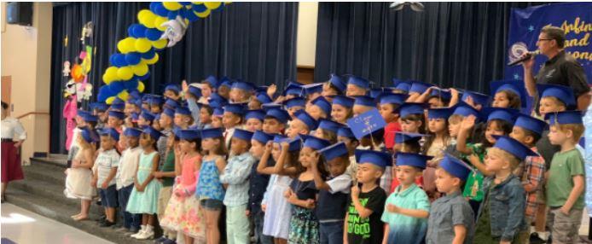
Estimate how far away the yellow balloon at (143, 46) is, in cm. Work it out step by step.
Opposite edges: (133, 45), (152, 45)
Real size: about 22.1 cm
Size in pixels = 152 - 133 = 19 px
Focal length: about 750 px
Depth = focal length * real size / size in pixels = 750 * 22.1 / 19 = 872.4 cm
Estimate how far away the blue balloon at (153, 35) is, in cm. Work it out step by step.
Opposite edges: (145, 33), (162, 33)
Real size: about 20.3 cm
Size in pixels = 162 - 145 = 17 px
Depth = focal length * real size / size in pixels = 750 * 20.3 / 17 = 895.6 cm
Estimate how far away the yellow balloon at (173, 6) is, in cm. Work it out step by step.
Opposite edges: (162, 5), (182, 5)
Real size: about 22.6 cm
Size in pixels = 182 - 162 = 20 px
Depth = focal length * real size / size in pixels = 750 * 22.6 / 20 = 847.5 cm
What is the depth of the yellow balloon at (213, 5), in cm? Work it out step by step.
Opposite edges: (203, 3), (222, 3)
Real size: about 22.2 cm
Size in pixels = 222 - 203 = 19 px
Depth = focal length * real size / size in pixels = 750 * 22.2 / 19 = 876.3 cm
